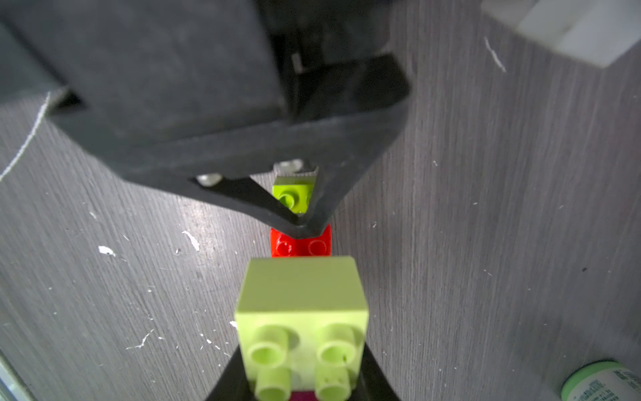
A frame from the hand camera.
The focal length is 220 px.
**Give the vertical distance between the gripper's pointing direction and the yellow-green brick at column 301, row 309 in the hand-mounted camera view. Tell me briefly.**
Looks like 3.8 centimetres up.

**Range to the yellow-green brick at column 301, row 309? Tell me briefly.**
5.9 centimetres.

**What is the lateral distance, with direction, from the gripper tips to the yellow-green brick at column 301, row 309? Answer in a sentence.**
It's 0.2 centimetres left.

